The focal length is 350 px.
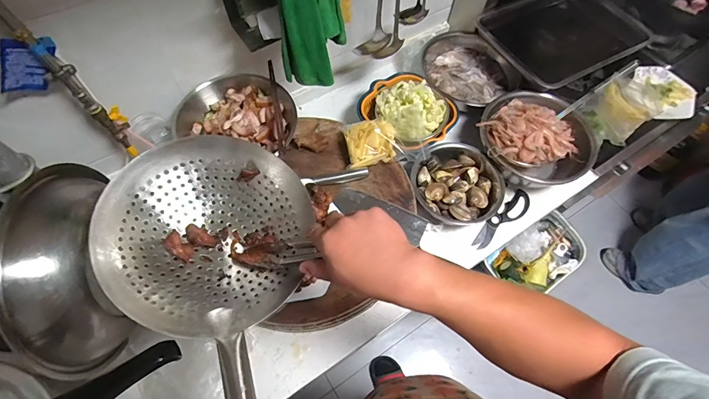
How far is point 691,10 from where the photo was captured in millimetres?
960

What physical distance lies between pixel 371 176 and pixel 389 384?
1.431 ft

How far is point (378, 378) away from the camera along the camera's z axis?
1387 mm

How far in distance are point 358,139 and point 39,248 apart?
21.42 inches

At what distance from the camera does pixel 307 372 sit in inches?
26.46

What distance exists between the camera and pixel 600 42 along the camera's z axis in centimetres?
97.4

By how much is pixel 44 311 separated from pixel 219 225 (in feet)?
0.804

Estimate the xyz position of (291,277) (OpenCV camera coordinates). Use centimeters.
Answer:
(-9.1, 11.2, 51.2)

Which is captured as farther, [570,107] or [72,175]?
[570,107]

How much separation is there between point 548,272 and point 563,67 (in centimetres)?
55.8

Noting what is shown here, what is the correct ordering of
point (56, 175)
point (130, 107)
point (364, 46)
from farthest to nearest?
point (364, 46)
point (130, 107)
point (56, 175)

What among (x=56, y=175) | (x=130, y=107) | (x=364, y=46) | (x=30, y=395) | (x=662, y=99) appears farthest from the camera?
(x=662, y=99)

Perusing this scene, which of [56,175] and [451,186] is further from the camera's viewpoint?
[451,186]

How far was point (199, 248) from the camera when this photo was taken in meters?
0.531

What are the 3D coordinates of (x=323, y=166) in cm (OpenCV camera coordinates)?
(-6.9, -7.3, 78.1)

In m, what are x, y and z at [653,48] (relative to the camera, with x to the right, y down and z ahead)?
(0.896, -0.451, 1.061)

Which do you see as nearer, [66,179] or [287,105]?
[66,179]

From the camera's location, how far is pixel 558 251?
0.898 meters

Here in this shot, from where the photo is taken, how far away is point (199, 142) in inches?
20.96

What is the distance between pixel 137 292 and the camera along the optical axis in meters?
0.453

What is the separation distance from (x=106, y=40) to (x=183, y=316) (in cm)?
48.8

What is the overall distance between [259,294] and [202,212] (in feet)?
0.527

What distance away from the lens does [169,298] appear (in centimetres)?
47.2
